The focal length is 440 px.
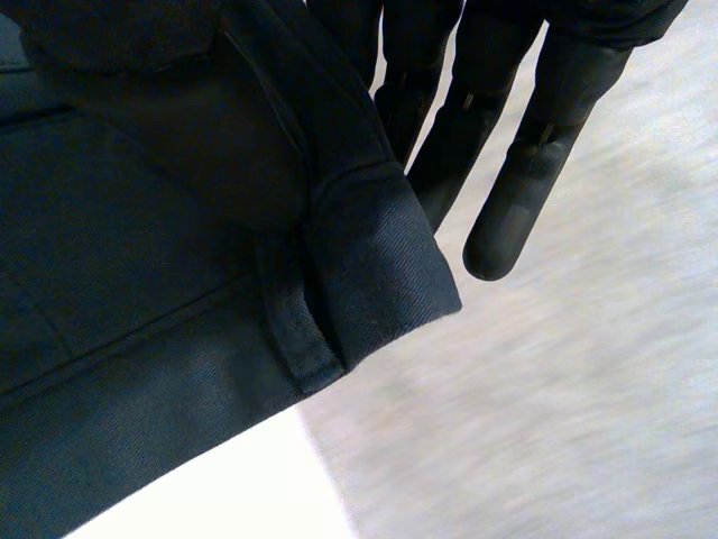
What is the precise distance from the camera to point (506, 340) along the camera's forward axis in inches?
22.05

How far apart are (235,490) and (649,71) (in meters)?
0.651

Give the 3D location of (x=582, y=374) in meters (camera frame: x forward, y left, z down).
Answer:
(0.539, -0.279, 0.133)

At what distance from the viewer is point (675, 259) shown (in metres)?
0.511

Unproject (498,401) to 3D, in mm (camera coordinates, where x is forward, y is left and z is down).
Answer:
(564, -184, 173)

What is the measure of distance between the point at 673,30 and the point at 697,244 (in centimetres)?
24.7

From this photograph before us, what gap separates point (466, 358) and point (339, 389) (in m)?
0.178

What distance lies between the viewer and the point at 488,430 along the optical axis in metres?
0.568

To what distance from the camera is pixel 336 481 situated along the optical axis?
2.038ft

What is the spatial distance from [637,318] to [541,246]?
0.139 metres

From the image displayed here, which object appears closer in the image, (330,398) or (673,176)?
(673,176)

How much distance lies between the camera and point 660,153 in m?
0.512

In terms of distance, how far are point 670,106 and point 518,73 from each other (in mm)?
175

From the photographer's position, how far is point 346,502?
61.8cm

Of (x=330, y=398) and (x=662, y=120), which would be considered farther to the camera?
(x=330, y=398)

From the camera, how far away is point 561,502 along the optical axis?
549mm

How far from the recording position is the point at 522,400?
1.828ft

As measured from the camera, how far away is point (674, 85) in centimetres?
50.6

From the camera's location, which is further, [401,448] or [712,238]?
[401,448]

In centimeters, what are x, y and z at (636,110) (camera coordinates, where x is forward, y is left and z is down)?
(51.6, -33.2, -18.3)

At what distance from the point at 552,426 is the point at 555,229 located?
245mm
